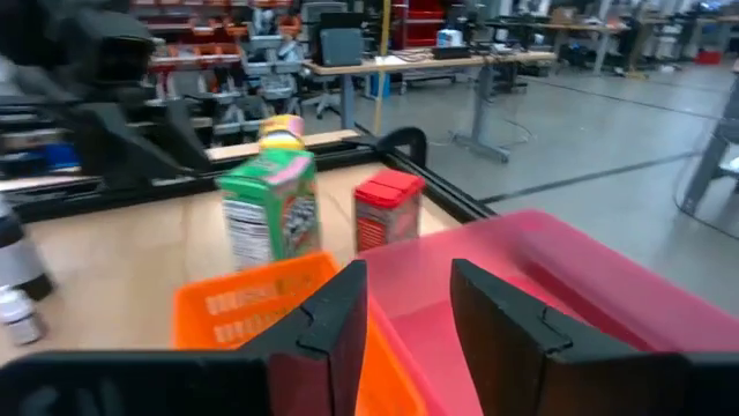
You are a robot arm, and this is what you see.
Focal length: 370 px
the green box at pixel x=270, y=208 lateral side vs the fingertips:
left
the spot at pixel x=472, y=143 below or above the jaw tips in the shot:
above
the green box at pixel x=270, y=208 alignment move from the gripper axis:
left 8.2 cm; down 3.7 cm
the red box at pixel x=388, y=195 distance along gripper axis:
21.0 cm
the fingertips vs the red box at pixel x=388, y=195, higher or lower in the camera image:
lower
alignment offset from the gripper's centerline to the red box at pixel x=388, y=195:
right 0.4 cm; down 4.6 cm
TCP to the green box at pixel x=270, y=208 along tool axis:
15.3 cm
